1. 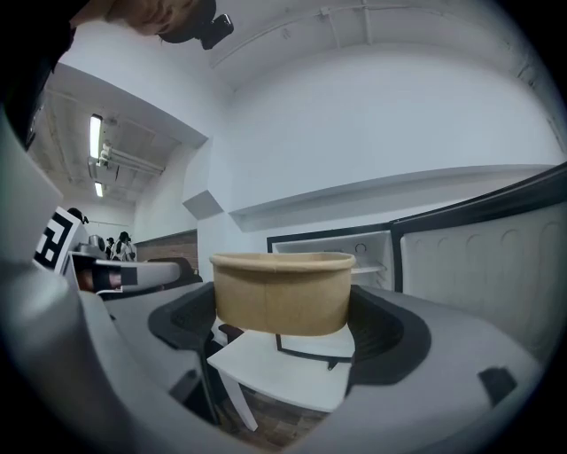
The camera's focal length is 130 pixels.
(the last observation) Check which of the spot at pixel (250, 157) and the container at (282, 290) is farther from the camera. The spot at pixel (250, 157) is farther.
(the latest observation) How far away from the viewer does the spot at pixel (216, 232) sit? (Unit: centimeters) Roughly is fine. Approximately 96 cm.
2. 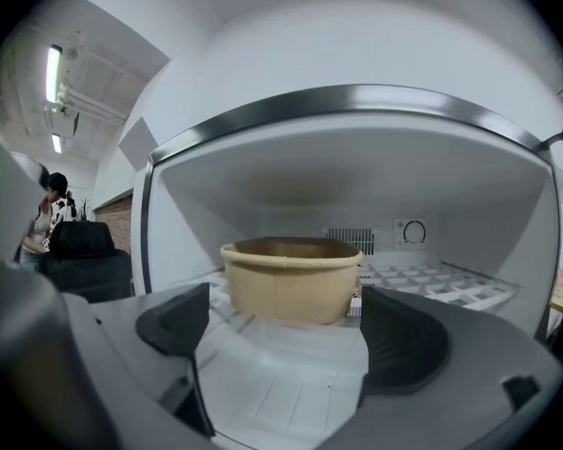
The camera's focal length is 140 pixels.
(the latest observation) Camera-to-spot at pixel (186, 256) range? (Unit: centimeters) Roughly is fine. 14 cm.
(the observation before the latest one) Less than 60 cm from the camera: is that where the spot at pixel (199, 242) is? Nope.
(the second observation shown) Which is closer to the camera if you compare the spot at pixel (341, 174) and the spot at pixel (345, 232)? The nearer one is the spot at pixel (341, 174).
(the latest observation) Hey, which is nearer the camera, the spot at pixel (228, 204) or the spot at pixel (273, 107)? The spot at pixel (273, 107) sits closer.
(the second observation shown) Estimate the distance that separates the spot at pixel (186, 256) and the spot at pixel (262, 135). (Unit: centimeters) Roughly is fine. Just about 14 cm.
